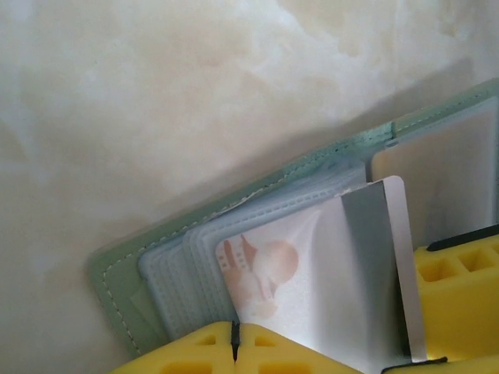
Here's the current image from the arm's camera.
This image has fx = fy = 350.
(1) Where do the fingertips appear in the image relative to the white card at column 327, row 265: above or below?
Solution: below
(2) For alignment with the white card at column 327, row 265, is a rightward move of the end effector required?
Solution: yes
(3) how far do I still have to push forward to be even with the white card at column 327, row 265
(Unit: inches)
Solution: 0.7
